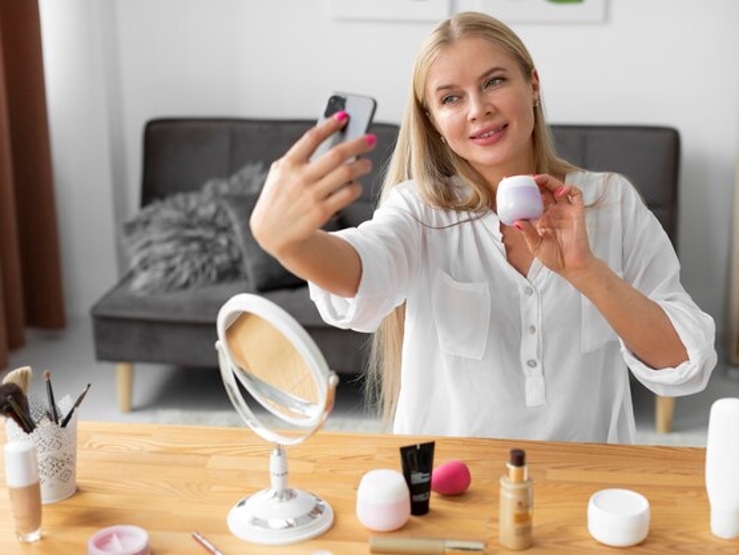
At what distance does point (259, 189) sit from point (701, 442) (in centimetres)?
170

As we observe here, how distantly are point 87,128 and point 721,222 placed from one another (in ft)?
8.25

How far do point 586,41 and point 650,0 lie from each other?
0.27 m

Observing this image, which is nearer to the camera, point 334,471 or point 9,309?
point 334,471

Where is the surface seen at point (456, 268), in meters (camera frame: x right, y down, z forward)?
(0.14, -0.02, 1.70)

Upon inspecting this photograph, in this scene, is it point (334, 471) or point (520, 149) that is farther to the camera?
point (520, 149)

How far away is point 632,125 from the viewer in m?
3.73

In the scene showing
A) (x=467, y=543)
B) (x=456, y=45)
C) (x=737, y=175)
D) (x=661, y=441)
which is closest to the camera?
(x=467, y=543)

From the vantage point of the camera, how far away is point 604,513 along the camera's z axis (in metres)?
1.26

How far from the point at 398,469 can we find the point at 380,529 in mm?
169

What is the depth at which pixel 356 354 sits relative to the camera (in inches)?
130

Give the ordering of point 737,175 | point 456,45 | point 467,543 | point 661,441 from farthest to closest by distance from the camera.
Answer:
1. point 737,175
2. point 661,441
3. point 456,45
4. point 467,543

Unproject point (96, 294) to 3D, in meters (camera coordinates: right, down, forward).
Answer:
(-1.14, 0.07, 4.38)

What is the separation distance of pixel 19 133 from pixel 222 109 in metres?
0.78

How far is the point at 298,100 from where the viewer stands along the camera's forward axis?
13.5 feet

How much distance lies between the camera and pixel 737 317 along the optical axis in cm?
372

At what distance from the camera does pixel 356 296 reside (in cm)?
148

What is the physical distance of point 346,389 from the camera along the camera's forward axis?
12.0 feet

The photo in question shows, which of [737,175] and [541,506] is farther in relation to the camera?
[737,175]

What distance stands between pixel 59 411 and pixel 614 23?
2.99 m

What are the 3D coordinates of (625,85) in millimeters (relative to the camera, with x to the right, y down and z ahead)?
(965, -722, 3916)

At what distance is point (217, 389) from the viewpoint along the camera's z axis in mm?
3668

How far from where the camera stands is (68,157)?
4212 mm
